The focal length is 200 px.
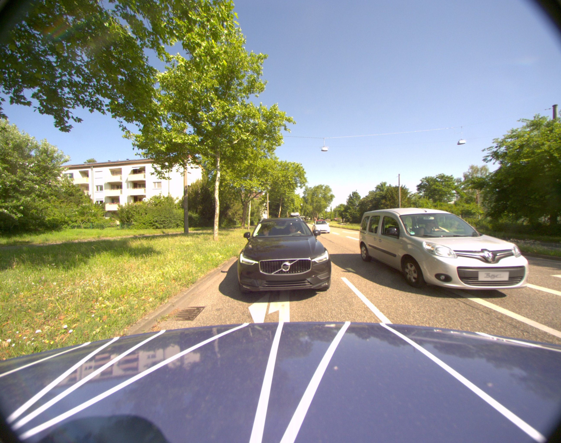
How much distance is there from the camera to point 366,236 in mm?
6428

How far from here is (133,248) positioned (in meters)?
9.19

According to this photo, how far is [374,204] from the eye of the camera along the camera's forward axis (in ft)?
168

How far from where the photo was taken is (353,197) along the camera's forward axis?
76.2 metres

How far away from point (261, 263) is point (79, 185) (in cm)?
5605

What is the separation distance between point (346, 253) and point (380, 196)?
156 feet

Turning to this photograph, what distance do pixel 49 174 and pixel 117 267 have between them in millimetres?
16400

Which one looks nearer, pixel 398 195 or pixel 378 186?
pixel 398 195

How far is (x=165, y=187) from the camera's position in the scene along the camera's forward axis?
3613cm

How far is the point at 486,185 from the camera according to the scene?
16217mm

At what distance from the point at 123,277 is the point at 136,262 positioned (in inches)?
61.8

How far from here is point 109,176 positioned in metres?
37.9

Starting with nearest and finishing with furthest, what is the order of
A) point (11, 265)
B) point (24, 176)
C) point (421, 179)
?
point (11, 265) < point (24, 176) < point (421, 179)

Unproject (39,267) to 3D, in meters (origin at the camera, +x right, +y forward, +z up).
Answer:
(-7.84, 6.37, -1.42)

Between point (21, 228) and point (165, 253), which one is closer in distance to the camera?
point (165, 253)

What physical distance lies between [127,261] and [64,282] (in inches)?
111

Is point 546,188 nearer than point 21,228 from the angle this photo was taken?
Yes

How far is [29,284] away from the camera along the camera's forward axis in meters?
4.63

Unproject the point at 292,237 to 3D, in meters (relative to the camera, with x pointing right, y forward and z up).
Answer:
(0.32, 5.96, -0.43)

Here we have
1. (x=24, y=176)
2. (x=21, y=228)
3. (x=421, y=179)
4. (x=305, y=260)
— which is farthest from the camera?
(x=421, y=179)

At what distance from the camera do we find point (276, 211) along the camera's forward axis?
50082 mm

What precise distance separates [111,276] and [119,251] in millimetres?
5289

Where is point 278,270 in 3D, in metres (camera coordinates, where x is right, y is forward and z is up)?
(-0.07, 3.57, -0.84)
